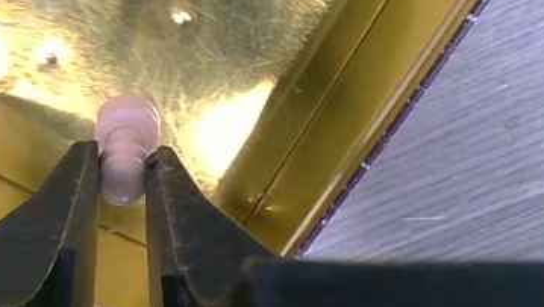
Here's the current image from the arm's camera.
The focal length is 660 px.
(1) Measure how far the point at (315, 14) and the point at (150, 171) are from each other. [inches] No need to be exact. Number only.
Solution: 3
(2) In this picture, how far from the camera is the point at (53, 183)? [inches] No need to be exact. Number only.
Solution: 4
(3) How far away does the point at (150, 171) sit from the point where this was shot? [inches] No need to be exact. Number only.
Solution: 5
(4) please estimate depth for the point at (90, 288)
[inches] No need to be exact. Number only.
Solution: 4
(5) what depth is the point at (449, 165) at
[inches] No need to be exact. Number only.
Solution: 9
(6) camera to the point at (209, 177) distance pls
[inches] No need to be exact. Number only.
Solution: 8
